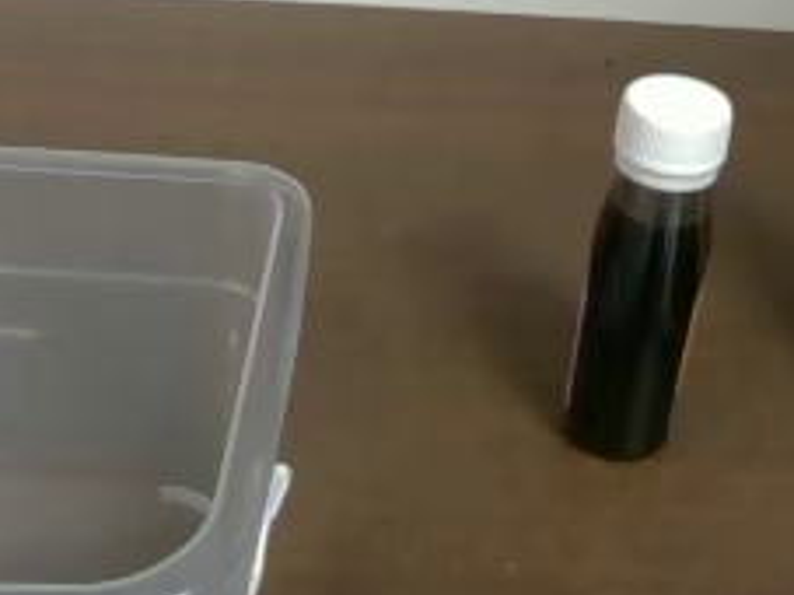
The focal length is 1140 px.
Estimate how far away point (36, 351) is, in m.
0.299
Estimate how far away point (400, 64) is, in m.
0.566
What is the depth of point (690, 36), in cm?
62.6
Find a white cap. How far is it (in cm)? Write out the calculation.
Pixel: (676, 113)
Edges: (617, 119), (726, 147)
Apparent size = √((726 − 617)² + (147 − 119)²) = 113 px
Real size ≈ 3.0 cm
Depth = focal length × real size / apparent size = 1140 × 3.0 / 113 = 30.3 cm
